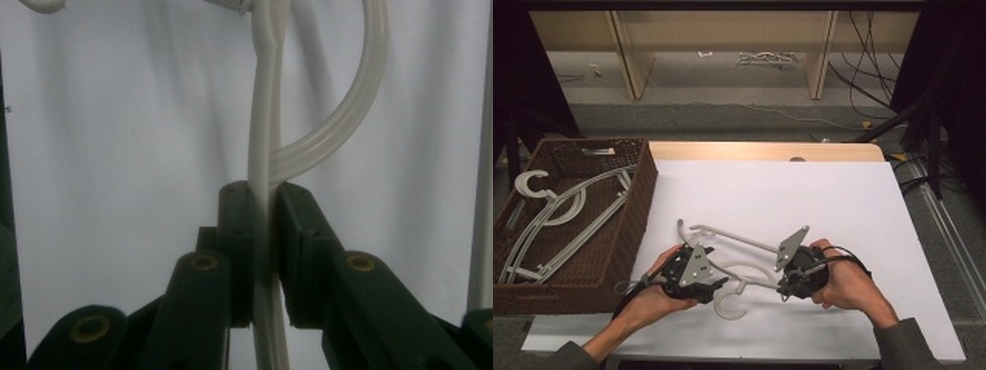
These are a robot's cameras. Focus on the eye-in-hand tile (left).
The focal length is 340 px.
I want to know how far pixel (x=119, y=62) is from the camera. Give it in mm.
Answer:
Looks like 165 millimeters.
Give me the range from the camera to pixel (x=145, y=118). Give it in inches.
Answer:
Roughly 6.4 inches.
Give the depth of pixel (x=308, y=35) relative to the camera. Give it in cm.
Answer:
Close to 17.0 centimeters.
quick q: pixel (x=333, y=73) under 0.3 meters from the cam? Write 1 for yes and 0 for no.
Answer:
1
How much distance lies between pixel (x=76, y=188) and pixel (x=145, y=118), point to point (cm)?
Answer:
Best guess: 4.8 centimeters.
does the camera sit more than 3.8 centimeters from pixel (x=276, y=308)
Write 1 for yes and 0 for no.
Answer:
1
